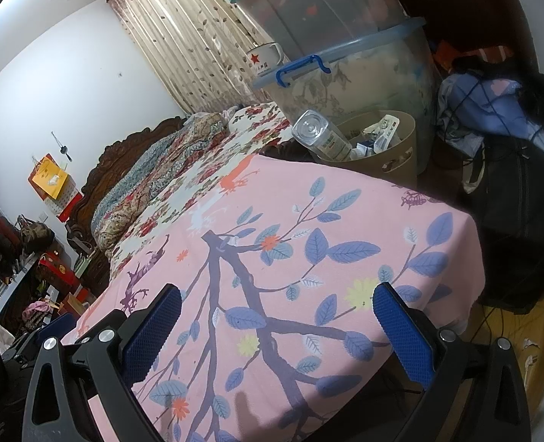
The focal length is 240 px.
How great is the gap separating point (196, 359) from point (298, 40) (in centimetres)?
72.2

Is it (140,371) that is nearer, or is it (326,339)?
(140,371)

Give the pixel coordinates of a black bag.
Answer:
(524,214)

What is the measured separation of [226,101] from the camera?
1804 mm

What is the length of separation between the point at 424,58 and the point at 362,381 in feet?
2.79

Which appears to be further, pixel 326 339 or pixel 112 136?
pixel 112 136

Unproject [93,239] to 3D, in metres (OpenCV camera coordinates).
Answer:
(-1.853, 0.181, 1.907)

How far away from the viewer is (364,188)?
28.1 centimetres

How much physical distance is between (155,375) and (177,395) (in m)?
0.06

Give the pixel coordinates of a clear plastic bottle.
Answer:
[322,134]

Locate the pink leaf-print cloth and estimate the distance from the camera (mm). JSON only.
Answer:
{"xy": [277, 252], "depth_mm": 288}

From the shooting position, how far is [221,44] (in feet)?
4.32

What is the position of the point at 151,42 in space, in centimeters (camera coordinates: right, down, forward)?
(-128.4, -187.7, 168.3)

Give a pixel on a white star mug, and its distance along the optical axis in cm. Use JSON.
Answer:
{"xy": [264, 60], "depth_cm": 56.3}

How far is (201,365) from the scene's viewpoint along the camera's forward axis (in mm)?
211

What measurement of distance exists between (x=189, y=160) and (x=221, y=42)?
36.21 inches

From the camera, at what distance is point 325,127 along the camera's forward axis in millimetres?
341

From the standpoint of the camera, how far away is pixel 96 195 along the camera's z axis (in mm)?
1917

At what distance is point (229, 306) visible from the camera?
259mm

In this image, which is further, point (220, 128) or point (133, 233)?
point (220, 128)

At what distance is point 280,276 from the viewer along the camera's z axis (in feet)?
0.84

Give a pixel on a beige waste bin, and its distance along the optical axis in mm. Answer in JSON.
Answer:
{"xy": [394, 149], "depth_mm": 343}
